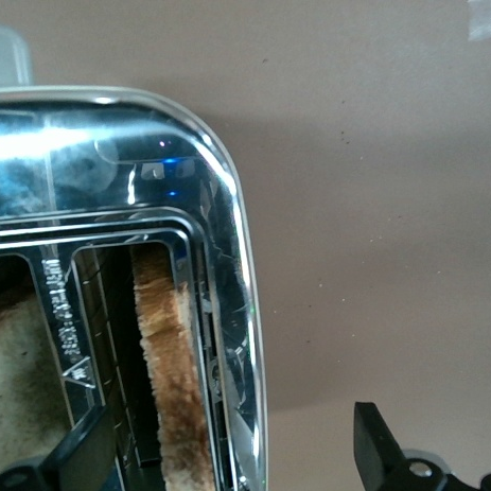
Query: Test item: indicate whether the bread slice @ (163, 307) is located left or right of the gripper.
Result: left
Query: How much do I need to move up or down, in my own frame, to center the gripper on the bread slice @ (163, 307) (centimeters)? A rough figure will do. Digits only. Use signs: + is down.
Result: -4
